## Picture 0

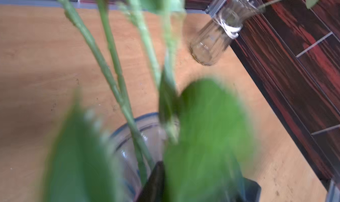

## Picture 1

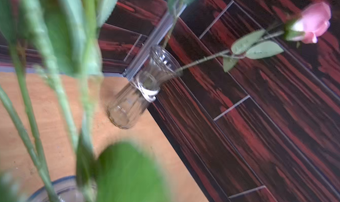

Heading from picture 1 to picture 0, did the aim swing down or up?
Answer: down
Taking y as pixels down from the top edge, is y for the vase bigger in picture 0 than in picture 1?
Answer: no
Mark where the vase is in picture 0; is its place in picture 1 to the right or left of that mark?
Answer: left
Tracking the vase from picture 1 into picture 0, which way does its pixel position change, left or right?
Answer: right
